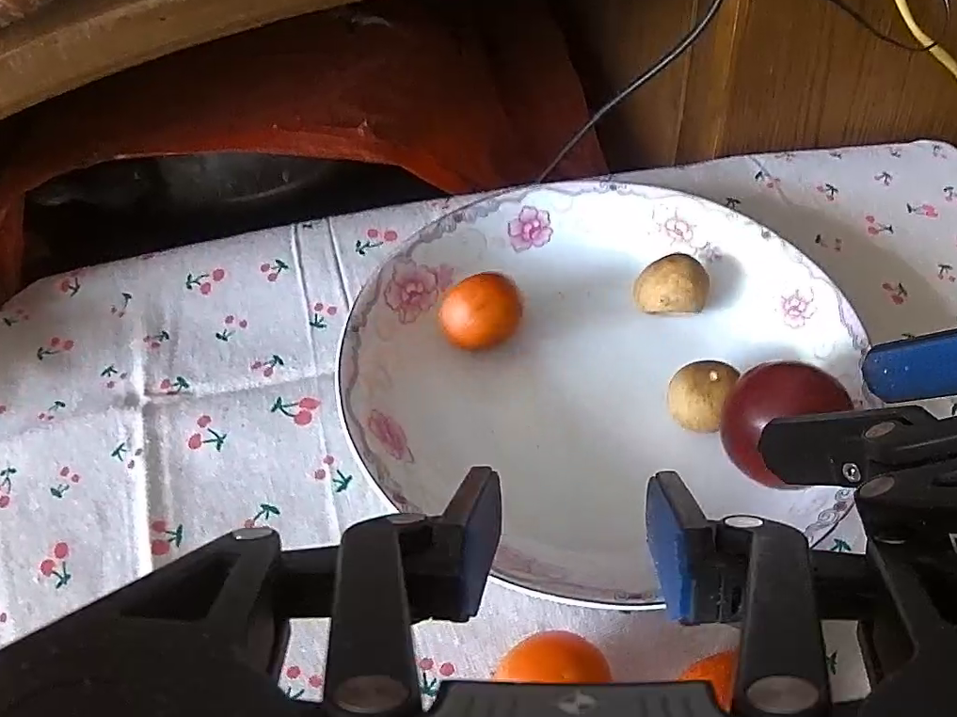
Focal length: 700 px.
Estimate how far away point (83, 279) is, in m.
0.28
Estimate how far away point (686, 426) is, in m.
0.24
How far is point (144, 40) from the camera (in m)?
0.19
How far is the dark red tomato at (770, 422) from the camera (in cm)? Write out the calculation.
Actual size ≈ 3.7 cm
Edge pixels: (735, 464), (816, 368)
Size in the image = √((816 − 735)² + (464 − 368)²) = 126 px
Distance from the camera = focal length × actual size / size in the image = 700 × 3.7 / 126 = 20.6 cm
